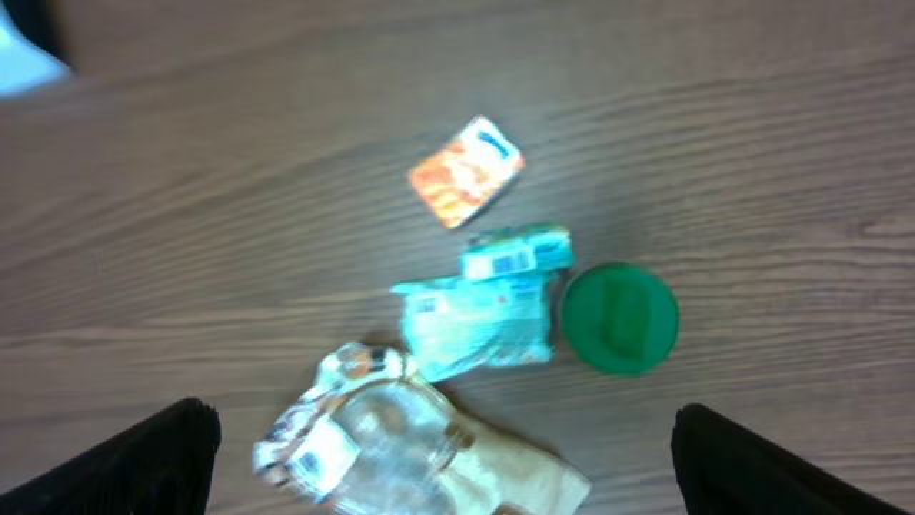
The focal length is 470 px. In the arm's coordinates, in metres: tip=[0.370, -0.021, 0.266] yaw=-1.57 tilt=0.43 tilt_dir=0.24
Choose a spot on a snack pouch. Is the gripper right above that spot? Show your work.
Snack pouch: at (475, 324)
Where the gripper would land: (491, 301)
Error right in the image: about -0.012 m
Error up in the image: about -0.017 m
Image right, in the arm's axes = (cos(yaw), sin(yaw)) = (cos(-1.57), sin(-1.57)) = (0.001, -1.000)
Image up, in the arm's axes = (-sin(yaw), cos(yaw)) = (1.000, 0.001)
Move = error right * image right + error up * image up = -0.012 * (0.001, -1.000) + (-0.017) * (1.000, 0.001) = (-0.017, 0.012) m
Target = tip + move = (0.370, -0.021) + (-0.017, 0.012) = (0.353, -0.009) m
Distance to move = sqrt((-0.017)^2 + 0.012^2) = 0.021 m
Lined up (within 0.02 m)? 0.021 >= 0.02, so no
